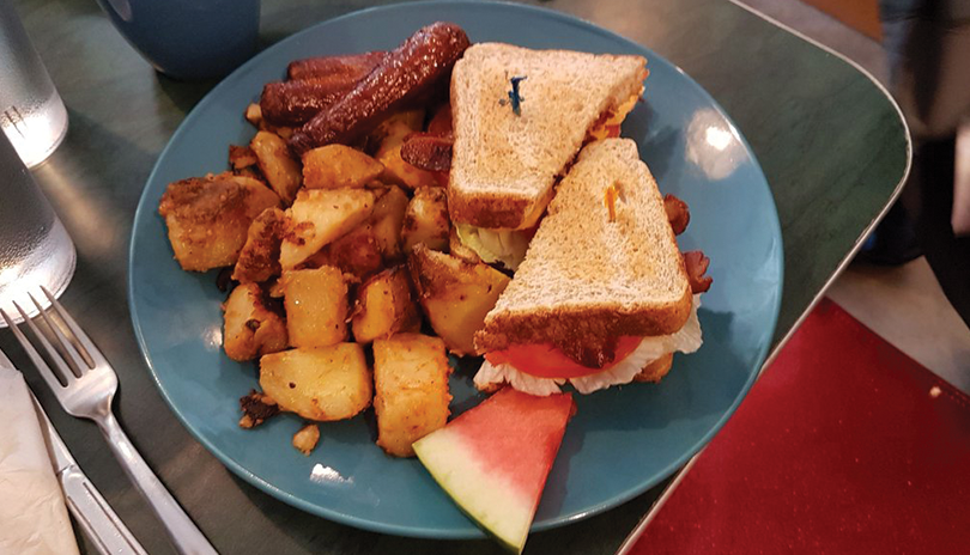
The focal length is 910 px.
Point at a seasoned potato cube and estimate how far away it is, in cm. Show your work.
Location: (212, 218)
Edges: (171, 245), (261, 183)
Size in pixels = √((261 − 171)² + (245 − 183)²) = 109 px
Actual size ≈ 4.5 cm
Depth = focal length × actual size ÷ size in pixels = 910 × 4.5 ÷ 109 = 37.6 cm
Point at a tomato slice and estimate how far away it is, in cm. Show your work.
Location: (555, 359)
Edges: (489, 361), (638, 345)
Size in pixels = √((638 − 489)² + (361 − 345)²) = 150 px
Actual size ≈ 5.7 cm
Depth = focal length × actual size ÷ size in pixels = 910 × 5.7 ÷ 150 = 34.6 cm
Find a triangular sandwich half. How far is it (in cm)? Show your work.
Location: (593, 285)
Edges: (545, 392), (646, 165)
Size in pixels = √((646 − 545)² + (392 − 165)²) = 248 px
Actual size ≈ 9.7 cm
Depth = focal length × actual size ÷ size in pixels = 910 × 9.7 ÷ 248 = 35.6 cm
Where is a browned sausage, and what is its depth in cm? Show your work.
Location: (386, 86)
Edges: (295, 151), (462, 31)
Size in pixels = √((462 − 295)² + (151 − 31)²) = 206 px
Actual size ≈ 9.0 cm
Depth = focal length × actual size ÷ size in pixels = 910 × 9.0 ÷ 206 = 39.8 cm
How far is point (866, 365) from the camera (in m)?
0.522
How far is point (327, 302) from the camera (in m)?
0.351
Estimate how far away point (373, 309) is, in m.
0.350
